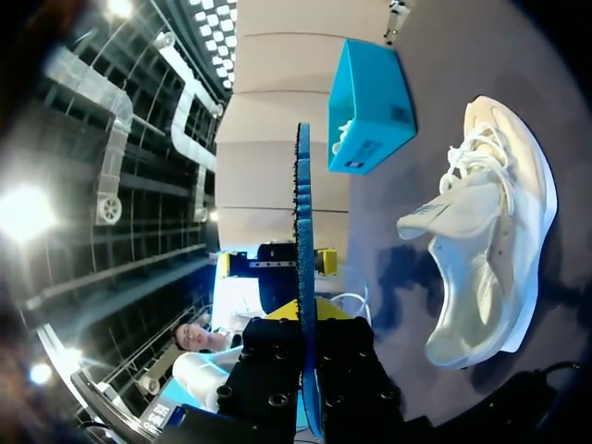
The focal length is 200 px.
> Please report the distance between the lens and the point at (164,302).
Approximately 464.0 centimetres.
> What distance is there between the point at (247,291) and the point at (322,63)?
Approximately 262.9 centimetres.
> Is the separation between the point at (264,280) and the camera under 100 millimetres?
No.
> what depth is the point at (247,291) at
Approximately 177.9 centimetres.
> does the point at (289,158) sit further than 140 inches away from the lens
No.
